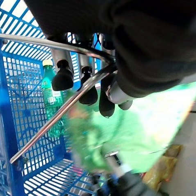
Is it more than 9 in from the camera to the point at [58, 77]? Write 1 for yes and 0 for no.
0
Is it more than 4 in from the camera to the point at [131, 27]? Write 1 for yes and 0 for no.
0
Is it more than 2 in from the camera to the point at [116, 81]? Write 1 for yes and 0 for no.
1
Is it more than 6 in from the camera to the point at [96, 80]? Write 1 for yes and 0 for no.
0
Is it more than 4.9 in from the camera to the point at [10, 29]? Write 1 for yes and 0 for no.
1
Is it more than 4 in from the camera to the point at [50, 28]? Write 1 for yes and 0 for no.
0
